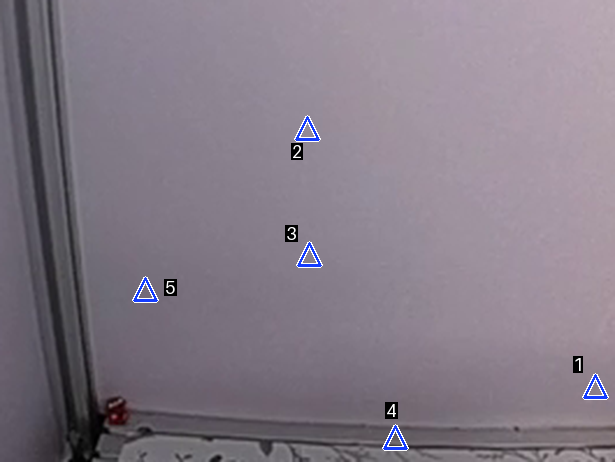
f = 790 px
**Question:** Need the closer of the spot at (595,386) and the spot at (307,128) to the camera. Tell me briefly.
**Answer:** The spot at (307,128), I think.

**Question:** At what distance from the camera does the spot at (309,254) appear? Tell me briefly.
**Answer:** It's 22.8 inches away.

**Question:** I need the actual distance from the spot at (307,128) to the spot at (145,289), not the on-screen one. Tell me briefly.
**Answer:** Around 7.1 inches.

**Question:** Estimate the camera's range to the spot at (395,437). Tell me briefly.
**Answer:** Roughly 24.6 inches from the viewpoint.

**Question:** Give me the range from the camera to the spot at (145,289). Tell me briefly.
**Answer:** Roughly 23.4 inches from the viewpoint.

